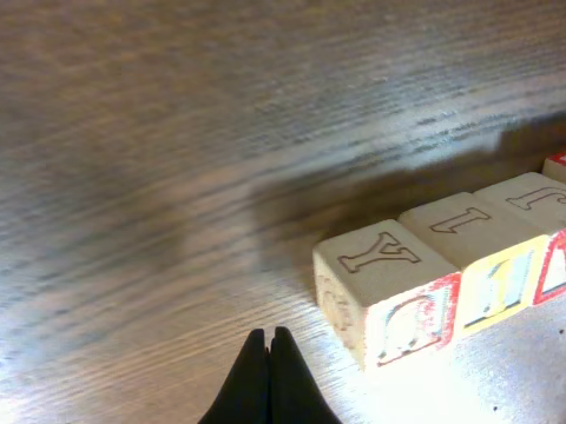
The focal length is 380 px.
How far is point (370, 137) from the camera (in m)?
0.109
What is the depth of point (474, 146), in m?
0.124
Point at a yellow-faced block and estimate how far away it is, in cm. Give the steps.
Pixel: (488, 242)
Endpoints: (456, 194), (515, 313)
Span in the image = √((515 - 456)² + (313 - 194)²) = 133 px
True span ≈ 4.1 cm
Distance = focal length × true span / span in the image = 380 × 4.1 / 133 = 11.7 cm
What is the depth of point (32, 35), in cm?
7.3
